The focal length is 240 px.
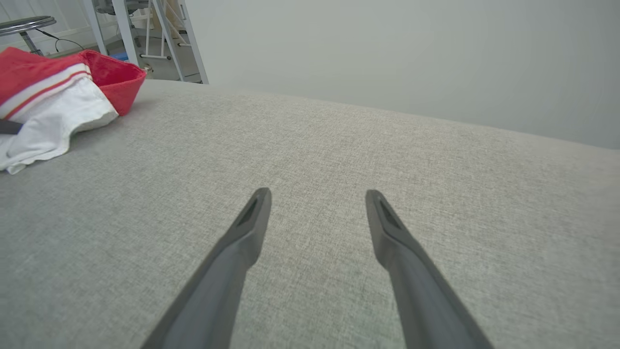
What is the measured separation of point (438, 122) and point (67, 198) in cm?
36.5

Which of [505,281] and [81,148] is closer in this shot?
[505,281]

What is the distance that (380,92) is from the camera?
0.507m

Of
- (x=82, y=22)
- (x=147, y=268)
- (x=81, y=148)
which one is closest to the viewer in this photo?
(x=147, y=268)

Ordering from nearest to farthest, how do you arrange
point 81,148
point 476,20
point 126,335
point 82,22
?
point 126,335 < point 81,148 < point 476,20 < point 82,22

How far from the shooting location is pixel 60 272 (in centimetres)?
13.6

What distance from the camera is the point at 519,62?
1.239 ft

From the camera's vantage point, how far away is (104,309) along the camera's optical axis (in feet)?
0.390

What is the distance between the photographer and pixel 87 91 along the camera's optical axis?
0.829 ft

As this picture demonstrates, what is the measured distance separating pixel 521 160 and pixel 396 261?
20.6 cm

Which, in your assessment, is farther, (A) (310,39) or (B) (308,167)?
(A) (310,39)

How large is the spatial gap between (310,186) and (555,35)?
46.1 centimetres

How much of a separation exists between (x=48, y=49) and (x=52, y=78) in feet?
9.760

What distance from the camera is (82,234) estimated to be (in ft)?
0.510

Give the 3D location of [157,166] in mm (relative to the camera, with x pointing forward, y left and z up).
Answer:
(206, 133, 6)

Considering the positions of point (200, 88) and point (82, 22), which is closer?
point (200, 88)

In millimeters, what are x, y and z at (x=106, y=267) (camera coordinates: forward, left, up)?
(136, 119, -55)

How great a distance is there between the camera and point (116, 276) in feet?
0.432

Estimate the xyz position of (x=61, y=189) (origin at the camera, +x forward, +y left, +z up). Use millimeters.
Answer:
(191, 208, -13)

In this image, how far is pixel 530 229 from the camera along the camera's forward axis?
14.4cm

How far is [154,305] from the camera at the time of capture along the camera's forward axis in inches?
4.68

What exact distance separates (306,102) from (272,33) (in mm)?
323

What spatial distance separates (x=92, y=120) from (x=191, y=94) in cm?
13.2
